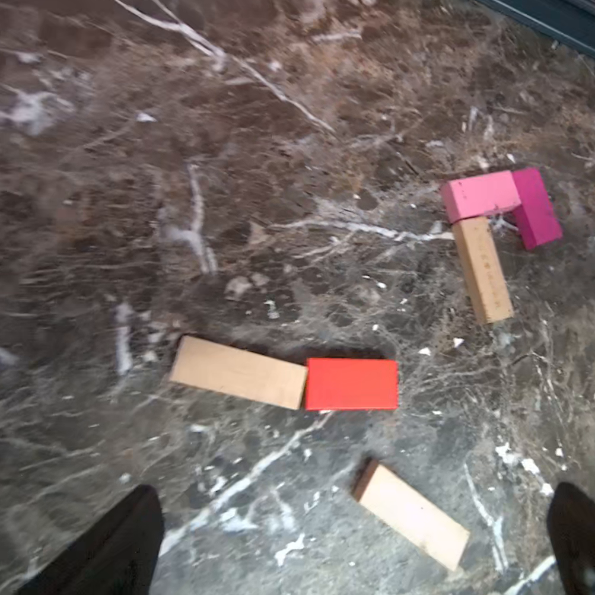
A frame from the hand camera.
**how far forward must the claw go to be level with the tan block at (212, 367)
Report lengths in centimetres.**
Close to 12.3 cm.

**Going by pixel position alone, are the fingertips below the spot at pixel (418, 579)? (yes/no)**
No.

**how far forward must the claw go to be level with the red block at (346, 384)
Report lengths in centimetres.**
Close to 13.5 cm.

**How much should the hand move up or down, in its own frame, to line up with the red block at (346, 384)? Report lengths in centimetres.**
Move the gripper 8.1 cm down.

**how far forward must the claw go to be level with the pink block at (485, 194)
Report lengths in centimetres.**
Close to 24.7 cm.

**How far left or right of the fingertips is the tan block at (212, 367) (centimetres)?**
Maybe 8.0 cm left.

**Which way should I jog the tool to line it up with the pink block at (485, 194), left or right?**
Pretty sure it's right.

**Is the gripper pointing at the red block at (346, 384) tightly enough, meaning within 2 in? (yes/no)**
No.

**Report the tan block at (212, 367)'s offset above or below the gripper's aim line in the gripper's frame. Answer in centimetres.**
The gripper should go 6.0 cm down.

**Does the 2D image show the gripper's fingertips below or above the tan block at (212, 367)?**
In the 2D image, the gripper's fingertips are below the tan block at (212, 367).

